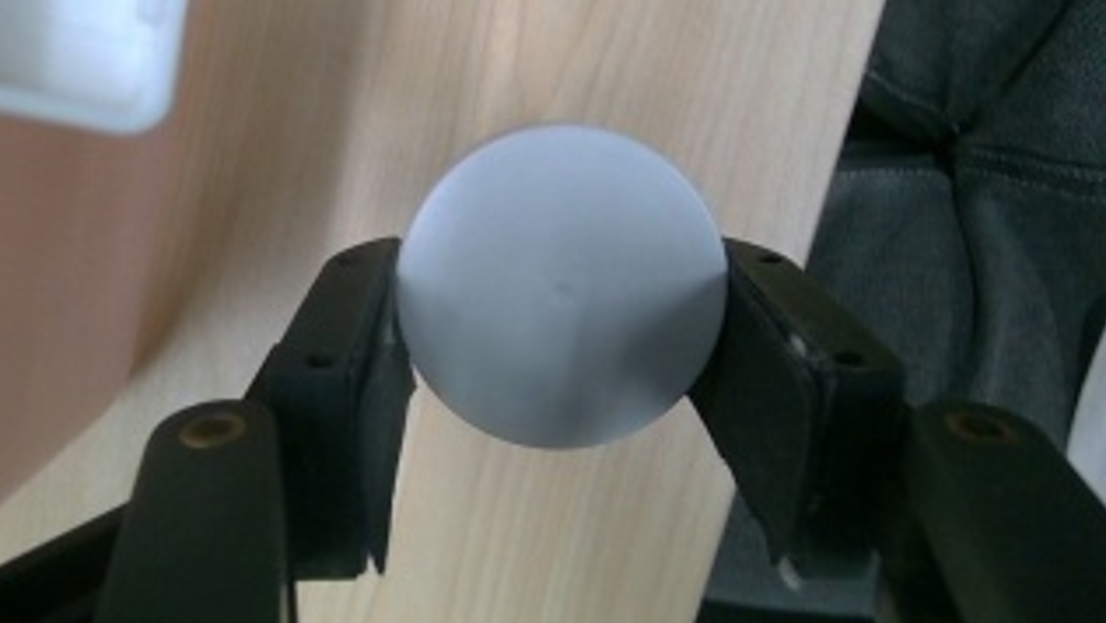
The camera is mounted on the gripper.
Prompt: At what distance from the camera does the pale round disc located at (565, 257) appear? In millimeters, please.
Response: 90

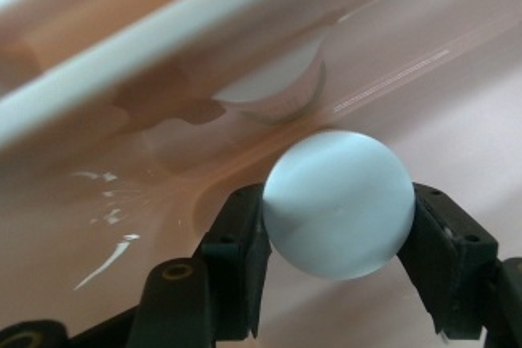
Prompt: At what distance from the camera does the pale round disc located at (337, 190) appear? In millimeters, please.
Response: 90

